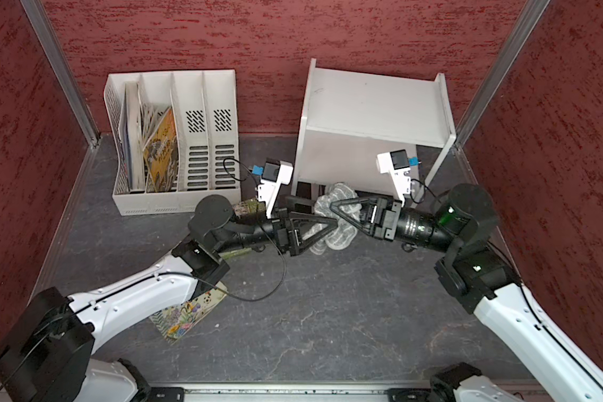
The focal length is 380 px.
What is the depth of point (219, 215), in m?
0.566
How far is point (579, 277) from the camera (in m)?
0.806
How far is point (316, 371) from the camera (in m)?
0.803
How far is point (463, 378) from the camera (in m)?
0.655
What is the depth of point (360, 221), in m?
0.626
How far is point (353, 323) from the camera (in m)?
0.866
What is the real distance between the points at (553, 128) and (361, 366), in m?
0.691
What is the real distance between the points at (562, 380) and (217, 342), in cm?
60.9
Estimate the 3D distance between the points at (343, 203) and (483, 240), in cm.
20.5
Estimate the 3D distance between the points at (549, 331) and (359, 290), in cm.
47.0
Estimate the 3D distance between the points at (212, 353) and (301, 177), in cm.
43.2
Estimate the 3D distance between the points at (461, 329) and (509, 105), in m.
0.606
